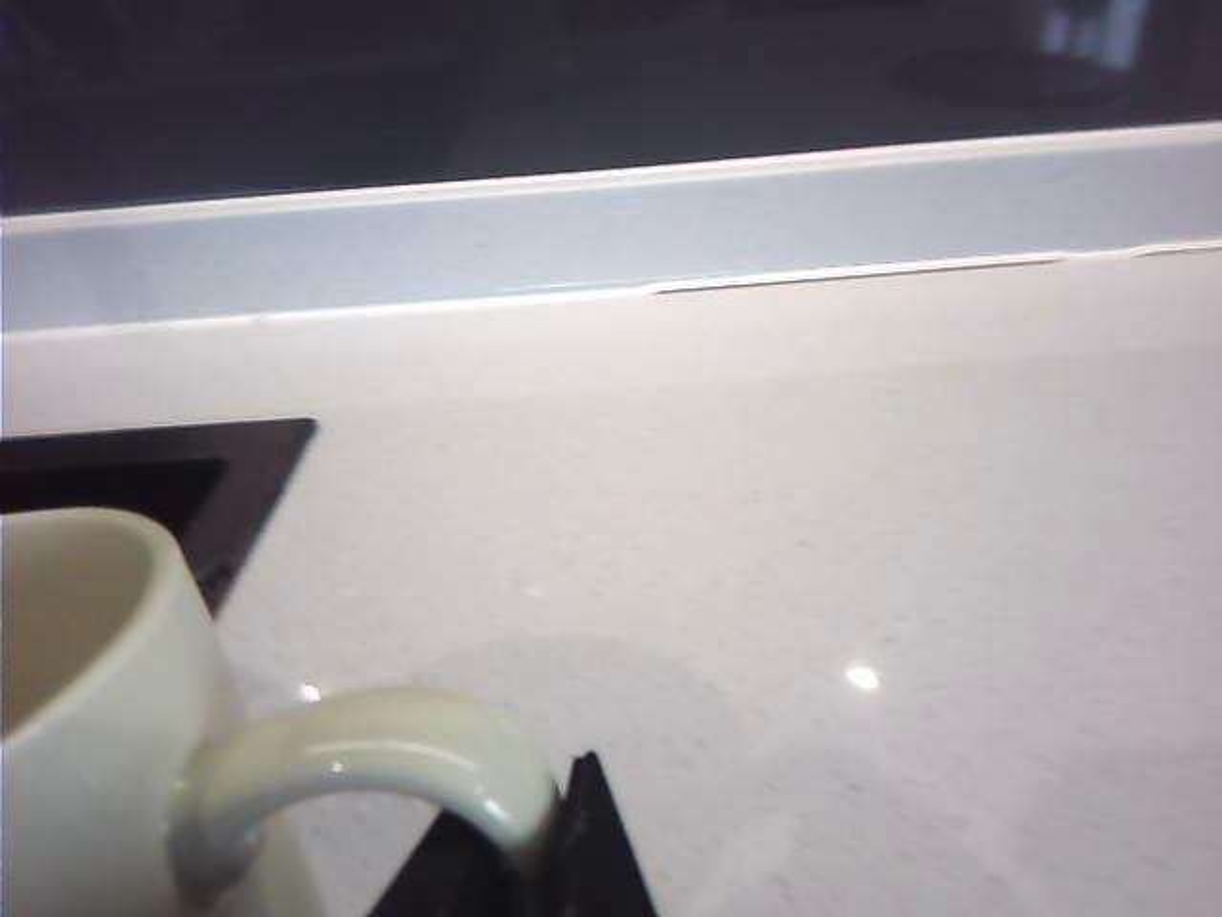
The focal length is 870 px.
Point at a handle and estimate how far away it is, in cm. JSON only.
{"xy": [365, 755], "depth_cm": 8.5}
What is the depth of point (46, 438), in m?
0.355
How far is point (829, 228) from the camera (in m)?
0.403
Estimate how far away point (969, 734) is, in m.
0.198
